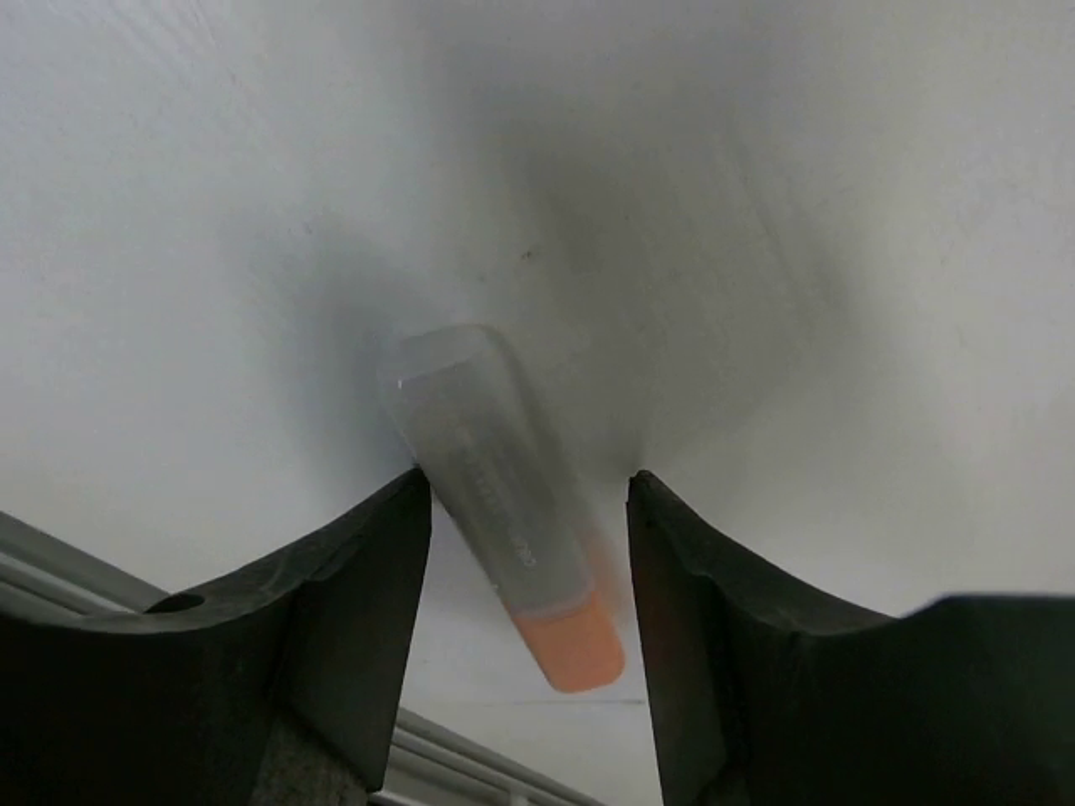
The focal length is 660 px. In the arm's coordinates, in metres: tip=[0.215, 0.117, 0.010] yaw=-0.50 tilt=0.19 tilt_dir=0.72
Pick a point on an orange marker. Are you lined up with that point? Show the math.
Orange marker: pixel (454, 398)
Going straight down, the gripper lands at: (526, 482)
Offset right in the picture ~ -0.013 m
Offset up in the picture ~ 0.026 m
Picture right, in the arm's axes = (cos(yaw), sin(yaw)) = (cos(-0.50), sin(-0.50)) = (0.878, -0.479)
Picture up, in the arm's axes = (-sin(yaw), cos(yaw)) = (0.479, 0.878)
Move = offset right * picture right + offset up * picture up = -0.013 * (0.878, -0.479) + 0.026 * (0.479, 0.878) = (0.001, 0.029) m
New position = tip + move = (0.215, 0.117) + (0.001, 0.029) = (0.216, 0.146) m
Length of the move = sqrt(0.001**2 + 0.029**2) = 0.029 m
Lined up (within 0.02 m)? 0.029 >= 0.02, so no
